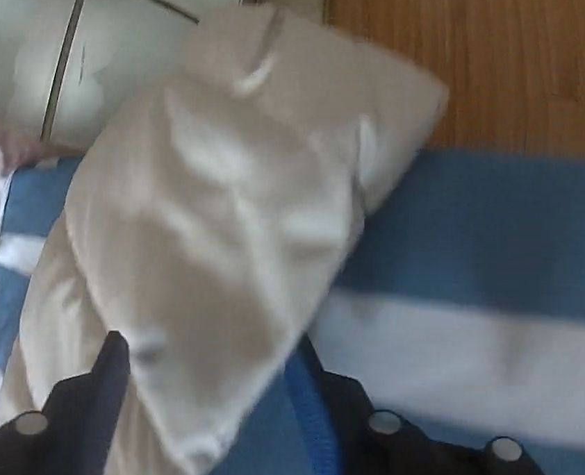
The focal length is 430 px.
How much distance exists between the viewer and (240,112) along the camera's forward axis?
110 millimetres

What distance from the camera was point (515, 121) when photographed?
0.74 metres

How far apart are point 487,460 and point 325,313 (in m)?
0.06

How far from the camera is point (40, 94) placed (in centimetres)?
74.4

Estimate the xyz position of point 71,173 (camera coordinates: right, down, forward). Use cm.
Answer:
(-13.7, -4.1, 23.8)

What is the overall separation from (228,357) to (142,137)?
0.08m

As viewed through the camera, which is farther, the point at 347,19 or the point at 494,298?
the point at 347,19

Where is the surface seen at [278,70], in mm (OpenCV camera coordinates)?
(-2, -44, 108)

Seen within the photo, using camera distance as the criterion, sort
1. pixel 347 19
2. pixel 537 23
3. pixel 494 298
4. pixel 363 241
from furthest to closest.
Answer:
pixel 347 19 → pixel 537 23 → pixel 363 241 → pixel 494 298

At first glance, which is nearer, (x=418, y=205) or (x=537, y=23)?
(x=418, y=205)

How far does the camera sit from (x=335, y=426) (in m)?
0.08

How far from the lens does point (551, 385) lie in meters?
0.08

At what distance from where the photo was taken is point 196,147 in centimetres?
11.7

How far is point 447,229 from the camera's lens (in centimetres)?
9.9

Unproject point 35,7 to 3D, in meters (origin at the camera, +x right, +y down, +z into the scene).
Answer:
(-0.524, -0.506, 0.692)

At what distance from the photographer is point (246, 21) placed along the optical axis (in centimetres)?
11.8

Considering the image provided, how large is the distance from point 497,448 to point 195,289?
0.08 metres

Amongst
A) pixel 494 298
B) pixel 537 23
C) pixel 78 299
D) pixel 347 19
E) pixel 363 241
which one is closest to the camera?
pixel 494 298

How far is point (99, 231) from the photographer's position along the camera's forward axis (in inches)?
5.45

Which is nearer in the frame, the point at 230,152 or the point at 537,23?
the point at 230,152

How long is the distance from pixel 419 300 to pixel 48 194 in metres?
0.25

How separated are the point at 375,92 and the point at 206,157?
0.160ft

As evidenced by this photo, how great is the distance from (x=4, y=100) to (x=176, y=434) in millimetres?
861
